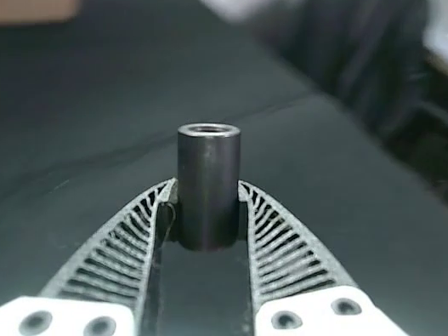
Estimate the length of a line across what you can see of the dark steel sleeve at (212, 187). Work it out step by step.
Real size ≈ 1.9 cm
Endpoints: (178, 187), (237, 187)
Apparent size = 237 − 178 = 59 px
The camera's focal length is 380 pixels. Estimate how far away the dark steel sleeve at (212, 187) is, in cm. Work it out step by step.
Distance from the camera = focal length × real size / apparent size = 380 × 1.9 / 59 = 12.2 cm
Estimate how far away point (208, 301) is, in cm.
23.1
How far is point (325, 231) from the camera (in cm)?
31.1
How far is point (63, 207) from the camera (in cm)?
24.2
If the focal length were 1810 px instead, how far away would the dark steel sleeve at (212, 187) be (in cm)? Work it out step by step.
Distance from the camera = focal length × real size / apparent size = 1810 × 1.9 / 59 = 58.3 cm
